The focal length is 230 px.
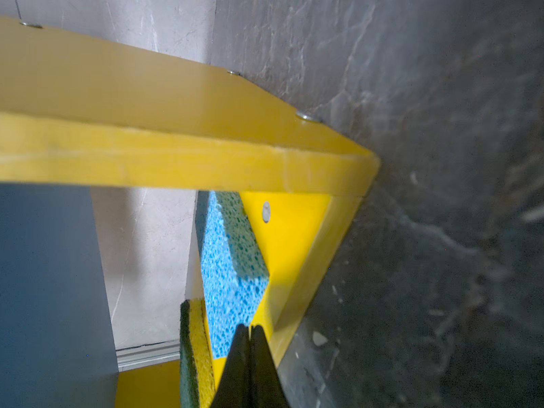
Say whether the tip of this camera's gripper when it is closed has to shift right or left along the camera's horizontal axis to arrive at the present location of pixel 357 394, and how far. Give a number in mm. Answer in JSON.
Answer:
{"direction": "right", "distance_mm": 37}

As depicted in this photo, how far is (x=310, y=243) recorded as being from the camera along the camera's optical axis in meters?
0.08

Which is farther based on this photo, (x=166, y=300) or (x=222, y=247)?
(x=166, y=300)

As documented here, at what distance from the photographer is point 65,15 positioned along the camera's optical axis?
0.26 m

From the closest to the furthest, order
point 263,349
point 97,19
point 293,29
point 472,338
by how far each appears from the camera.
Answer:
point 472,338 < point 263,349 < point 293,29 < point 97,19

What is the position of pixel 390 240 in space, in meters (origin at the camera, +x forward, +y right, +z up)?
(0.067, 0.032, -0.010)

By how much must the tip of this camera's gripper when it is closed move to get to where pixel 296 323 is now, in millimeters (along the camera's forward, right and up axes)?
(11, 21, 0)

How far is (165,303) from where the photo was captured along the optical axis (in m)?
0.63

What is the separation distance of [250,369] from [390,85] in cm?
8.8

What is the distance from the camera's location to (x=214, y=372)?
0.19 m

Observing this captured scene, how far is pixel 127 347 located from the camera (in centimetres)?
68.4

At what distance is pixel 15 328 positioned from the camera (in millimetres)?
110

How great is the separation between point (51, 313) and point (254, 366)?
17.2 centimetres

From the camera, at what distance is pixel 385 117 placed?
6.9 cm

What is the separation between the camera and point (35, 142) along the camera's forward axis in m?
0.04

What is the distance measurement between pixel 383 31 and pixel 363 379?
0.10 m

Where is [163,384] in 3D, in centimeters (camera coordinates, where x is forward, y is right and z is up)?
(40.3, -20.0, -31.3)

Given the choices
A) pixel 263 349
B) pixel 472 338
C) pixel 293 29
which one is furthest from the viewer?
pixel 293 29

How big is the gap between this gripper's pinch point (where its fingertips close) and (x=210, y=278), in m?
0.07

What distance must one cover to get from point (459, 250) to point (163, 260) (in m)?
0.59

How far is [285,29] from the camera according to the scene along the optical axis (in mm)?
120

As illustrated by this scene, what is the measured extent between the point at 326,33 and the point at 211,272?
0.13m

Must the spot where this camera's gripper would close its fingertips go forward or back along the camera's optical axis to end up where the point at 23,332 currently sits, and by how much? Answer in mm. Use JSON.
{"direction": "forward", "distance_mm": 22}

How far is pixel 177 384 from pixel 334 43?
530mm

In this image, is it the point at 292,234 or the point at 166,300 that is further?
the point at 166,300

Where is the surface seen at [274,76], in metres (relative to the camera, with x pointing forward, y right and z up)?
(0.131, 0.001, 0.068)
